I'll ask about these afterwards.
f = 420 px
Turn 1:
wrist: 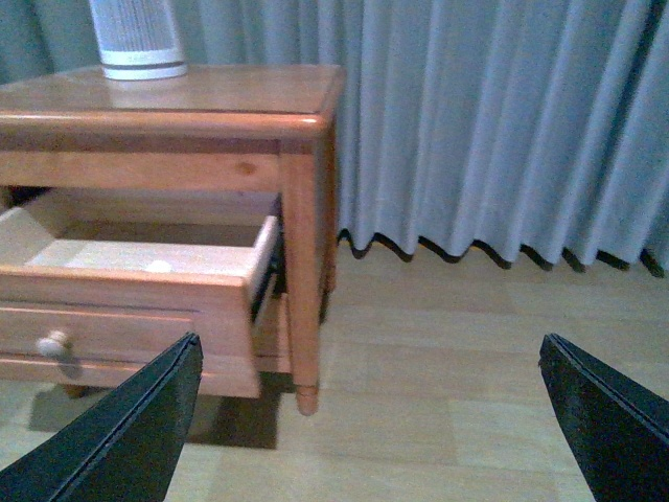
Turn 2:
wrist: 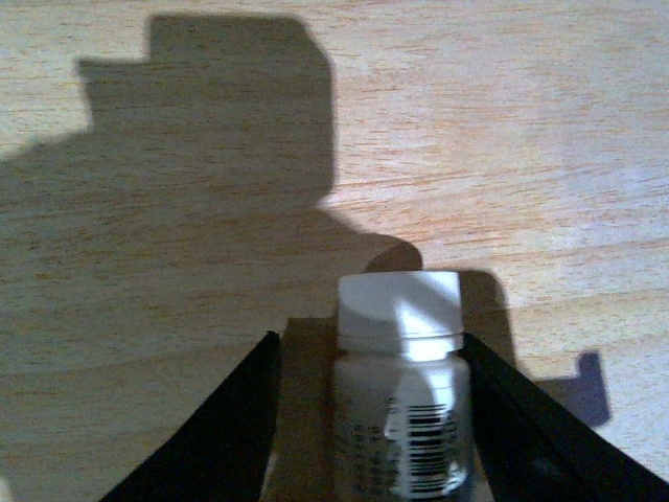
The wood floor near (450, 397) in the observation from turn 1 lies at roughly 0.752 meters from the camera.
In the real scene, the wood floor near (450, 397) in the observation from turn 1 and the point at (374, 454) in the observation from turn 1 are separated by 0.184 meters, point to point.
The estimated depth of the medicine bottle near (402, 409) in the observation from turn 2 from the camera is 0.078 meters.
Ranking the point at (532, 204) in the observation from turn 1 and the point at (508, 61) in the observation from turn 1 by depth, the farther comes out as the point at (532, 204) in the observation from turn 1.
